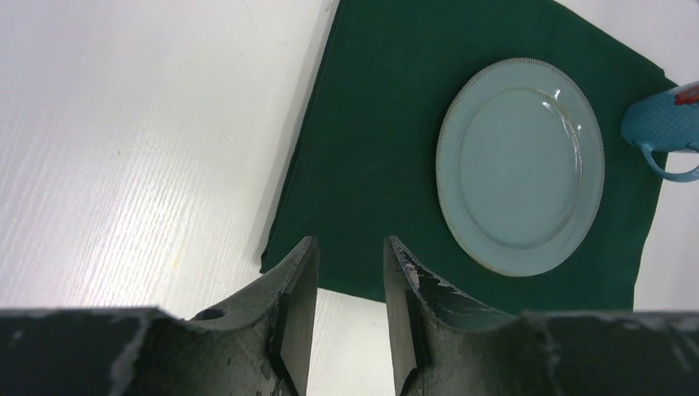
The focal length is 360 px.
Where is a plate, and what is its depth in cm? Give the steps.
Position in the image: (520, 150)
Edges: (520, 58), (520, 275)
Size in pixels = 275 − 58 = 217 px
True size ≈ 21.9 cm
Distance from the camera = focal length × true size / size in pixels = 360 × 21.9 / 217 = 36.3 cm
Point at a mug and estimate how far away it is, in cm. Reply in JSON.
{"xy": [661, 119], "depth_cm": 38.6}
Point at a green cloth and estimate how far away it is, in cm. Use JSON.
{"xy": [409, 47], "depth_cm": 32.9}
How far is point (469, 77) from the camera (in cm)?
35.4
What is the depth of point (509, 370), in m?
0.037
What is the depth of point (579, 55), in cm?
40.7
